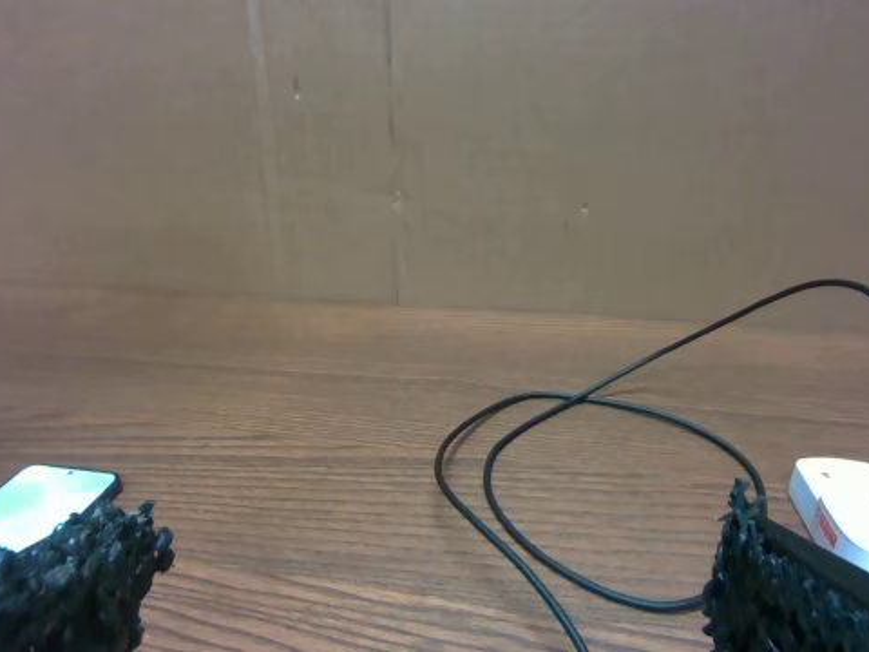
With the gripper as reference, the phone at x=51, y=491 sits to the left.
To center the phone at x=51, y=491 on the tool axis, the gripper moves 25 centimetres left and 18 centimetres down.
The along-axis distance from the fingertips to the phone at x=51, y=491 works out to 22 centimetres.
